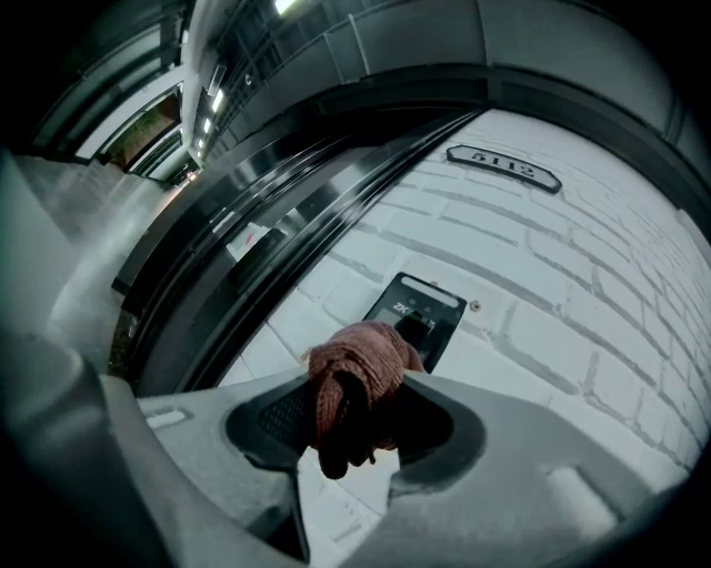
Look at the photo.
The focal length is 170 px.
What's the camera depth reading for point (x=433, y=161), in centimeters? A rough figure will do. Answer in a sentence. Its depth is about 31 cm.
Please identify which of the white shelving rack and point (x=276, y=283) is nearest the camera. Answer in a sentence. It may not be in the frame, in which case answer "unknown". unknown
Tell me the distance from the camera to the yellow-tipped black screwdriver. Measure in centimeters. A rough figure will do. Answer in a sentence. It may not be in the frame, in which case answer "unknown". unknown
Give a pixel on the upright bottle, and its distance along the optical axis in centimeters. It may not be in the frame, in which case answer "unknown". unknown
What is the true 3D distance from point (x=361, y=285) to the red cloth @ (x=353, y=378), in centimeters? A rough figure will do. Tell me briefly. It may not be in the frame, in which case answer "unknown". roughly 13 cm
